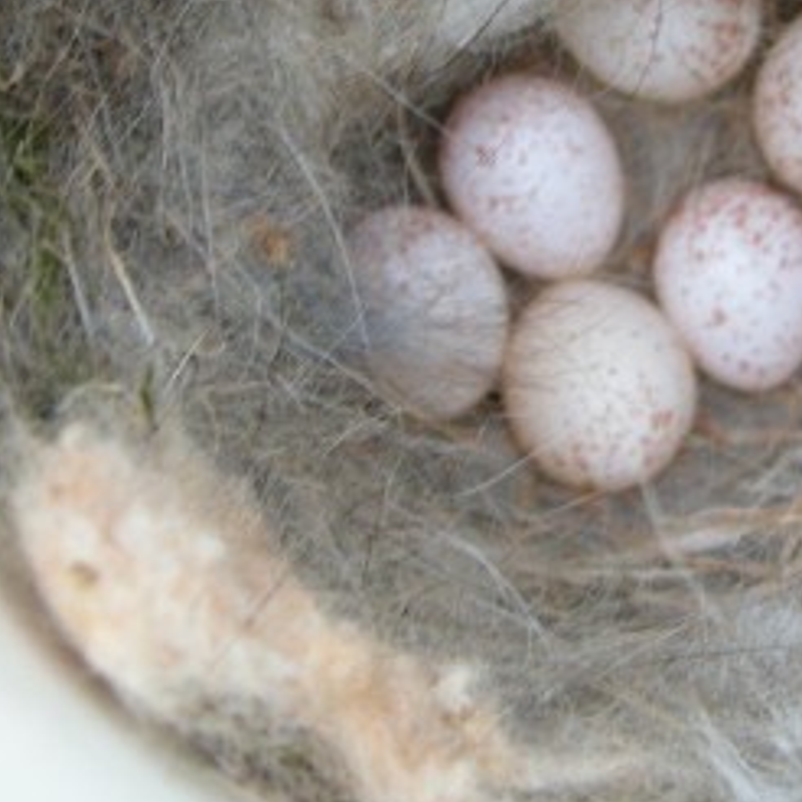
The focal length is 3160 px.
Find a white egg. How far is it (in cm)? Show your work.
Location: (428, 308)
Opposite edges: (399, 210), (461, 415)
Span in pixels = sqrt((461 - 399)**2 + (415 - 210)**2) = 214 px
Physical span ~ 1.5 cm
Depth = focal length * physical span / span in pixels = 3160 * 1.5 / 214 = 22.1 cm
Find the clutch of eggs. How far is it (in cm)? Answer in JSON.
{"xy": [705, 249], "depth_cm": 23.1}
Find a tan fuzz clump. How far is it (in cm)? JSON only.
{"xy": [246, 634], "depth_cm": 20.3}
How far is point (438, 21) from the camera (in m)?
0.22
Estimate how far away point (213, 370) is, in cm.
21.2
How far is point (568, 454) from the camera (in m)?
0.23
